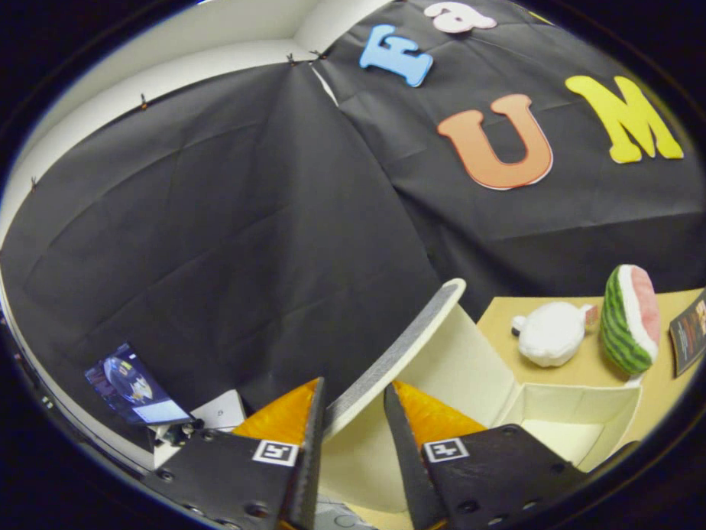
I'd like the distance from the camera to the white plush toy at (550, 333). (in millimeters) It's 345 mm away.
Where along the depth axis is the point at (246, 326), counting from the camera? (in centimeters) It's about 72.4 cm away.
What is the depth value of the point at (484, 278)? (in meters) The point at (484, 278) sits about 0.819 m away.
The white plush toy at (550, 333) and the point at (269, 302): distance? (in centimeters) Close to 76.7 cm.
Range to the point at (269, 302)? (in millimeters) The depth is 748 mm.
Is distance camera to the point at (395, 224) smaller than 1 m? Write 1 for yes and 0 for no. 1
